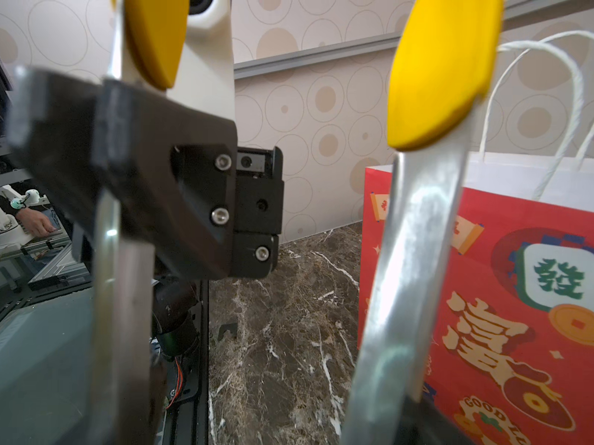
**Question:** From this vantage point, how far off is the red paper bag at (522, 308)?
**Answer:** 7.5 inches

**Question:** Which way is the red paper bag at (522, 308) from the fingertips, left or right, and how far?
**Answer:** right: 7.8 inches

